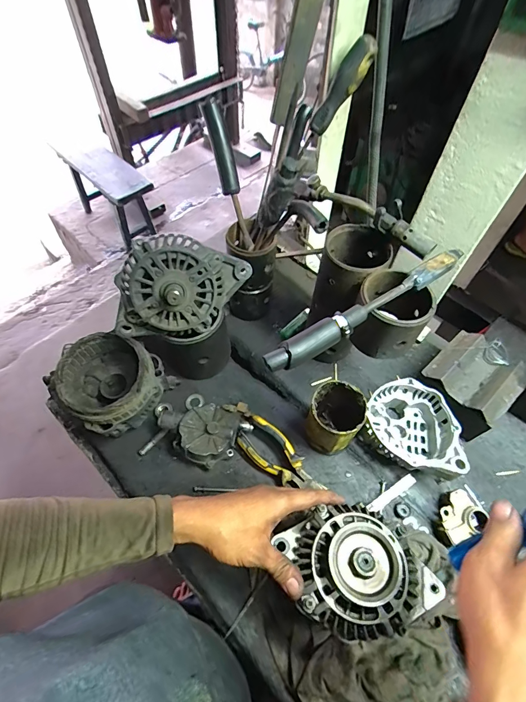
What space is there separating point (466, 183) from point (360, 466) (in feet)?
1.619

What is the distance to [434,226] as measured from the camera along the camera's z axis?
2.237 feet

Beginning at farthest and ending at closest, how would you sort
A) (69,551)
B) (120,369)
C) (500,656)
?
(120,369) → (69,551) → (500,656)

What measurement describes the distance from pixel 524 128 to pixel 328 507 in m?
0.574

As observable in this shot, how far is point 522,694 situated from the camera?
0.200 m

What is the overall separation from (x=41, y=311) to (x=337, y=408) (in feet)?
6.983

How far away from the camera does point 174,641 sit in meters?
0.336

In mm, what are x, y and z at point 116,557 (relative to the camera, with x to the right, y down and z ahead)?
(-140, 198, 342)

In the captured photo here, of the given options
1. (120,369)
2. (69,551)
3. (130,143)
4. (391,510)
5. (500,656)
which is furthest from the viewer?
(130,143)

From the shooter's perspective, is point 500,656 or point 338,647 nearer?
point 500,656

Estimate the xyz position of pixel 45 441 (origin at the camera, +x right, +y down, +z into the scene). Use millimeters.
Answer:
(-883, 367, 1452)

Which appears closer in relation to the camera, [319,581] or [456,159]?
[319,581]

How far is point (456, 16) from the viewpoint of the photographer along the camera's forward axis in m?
1.809

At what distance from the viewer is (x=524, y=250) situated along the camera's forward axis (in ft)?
6.862

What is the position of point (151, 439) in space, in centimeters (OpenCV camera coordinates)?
(-17.6, 13.9, 56.5)

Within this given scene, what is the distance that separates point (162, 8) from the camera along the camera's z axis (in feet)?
6.235

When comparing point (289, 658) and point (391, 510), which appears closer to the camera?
point (289, 658)

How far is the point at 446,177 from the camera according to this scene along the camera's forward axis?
610 millimetres

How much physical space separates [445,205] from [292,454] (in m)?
0.513

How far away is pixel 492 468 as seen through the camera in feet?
1.792

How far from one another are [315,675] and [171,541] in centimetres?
22.7

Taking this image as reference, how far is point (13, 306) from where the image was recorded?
2.423m

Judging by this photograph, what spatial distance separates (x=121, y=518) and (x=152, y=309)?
254 millimetres
